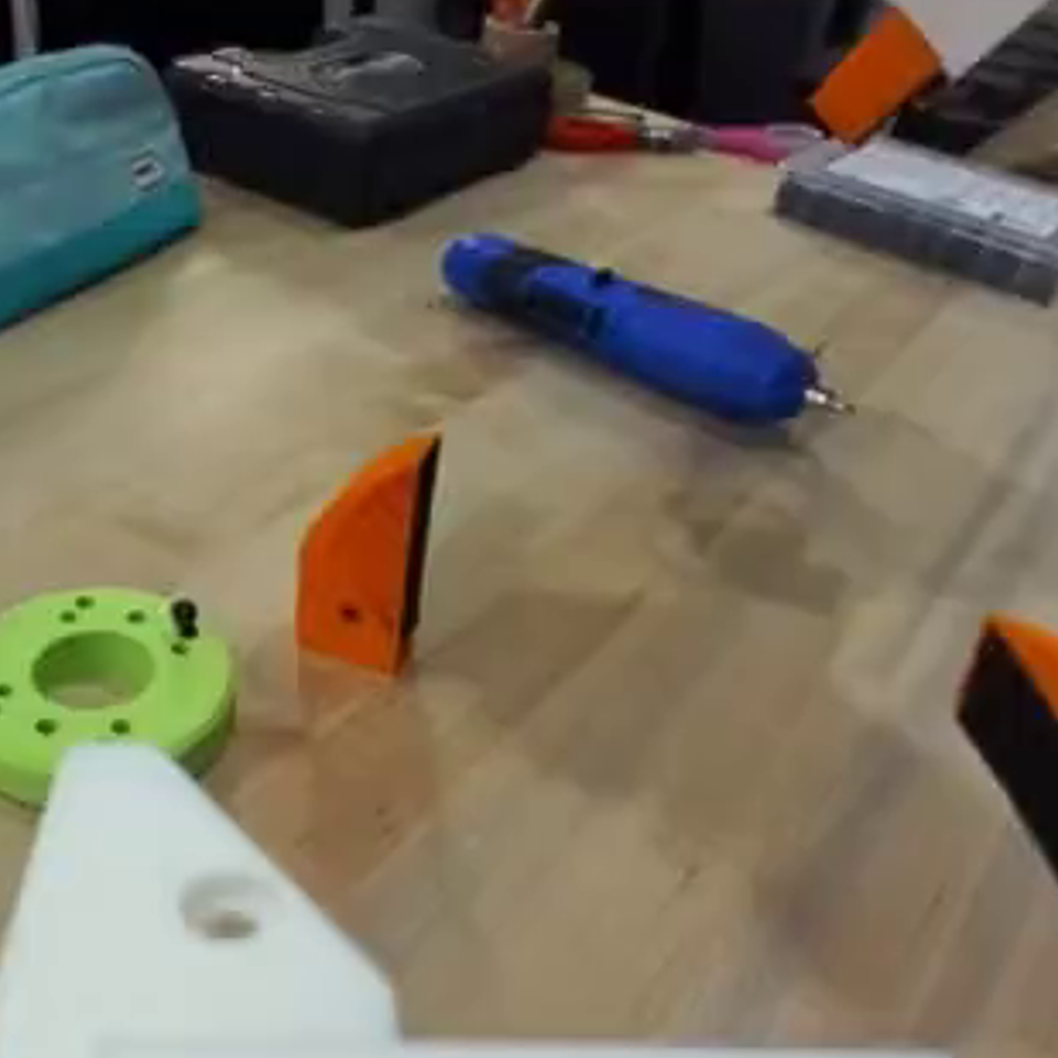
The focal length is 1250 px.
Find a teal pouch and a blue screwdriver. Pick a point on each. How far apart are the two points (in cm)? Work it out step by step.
Teal pouch: at (11, 186), depth ≈ 60.2 cm
Blue screwdriver: at (703, 354), depth ≈ 58.7 cm
Gap across the image ≈ 34.0 cm
Depth gap = 60.2 - 58.7 = 1.5 cm
Straight-line distance = √(gap across the image² + depth gap²) = √(34.0² + 1.5²) = 34.0 cm
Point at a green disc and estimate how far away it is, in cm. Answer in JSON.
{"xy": [80, 669], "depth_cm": 41.0}
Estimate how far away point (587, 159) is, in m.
0.898
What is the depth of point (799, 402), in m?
0.583
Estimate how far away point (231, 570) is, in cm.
47.3
